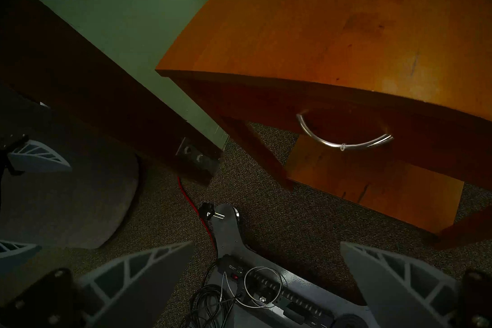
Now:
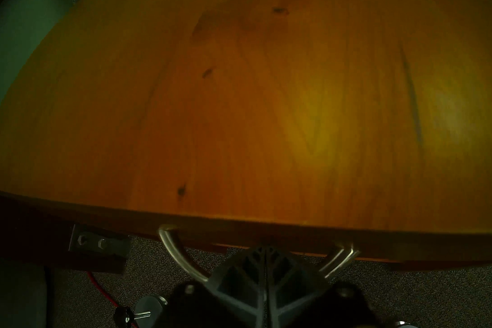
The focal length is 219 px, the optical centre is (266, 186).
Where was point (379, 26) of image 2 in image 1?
[415, 40]
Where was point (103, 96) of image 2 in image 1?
[301, 44]
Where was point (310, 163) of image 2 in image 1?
[377, 78]
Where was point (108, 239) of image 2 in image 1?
[204, 156]
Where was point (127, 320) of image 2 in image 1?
[208, 214]
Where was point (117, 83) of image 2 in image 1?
[307, 40]
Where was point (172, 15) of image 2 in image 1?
[332, 14]
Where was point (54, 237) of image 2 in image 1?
[168, 142]
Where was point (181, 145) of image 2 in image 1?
[337, 67]
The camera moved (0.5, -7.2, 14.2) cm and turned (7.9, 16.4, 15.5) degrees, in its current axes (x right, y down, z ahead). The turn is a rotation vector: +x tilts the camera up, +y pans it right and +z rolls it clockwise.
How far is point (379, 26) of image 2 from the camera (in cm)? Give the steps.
In image 1: (415, 40)
Lens distortion: too large to triangulate
Depth ≈ 6.3 cm
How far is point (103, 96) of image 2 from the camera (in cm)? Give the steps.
In image 1: (301, 44)
Lens distortion: too large to triangulate
Depth ≈ 8.1 cm
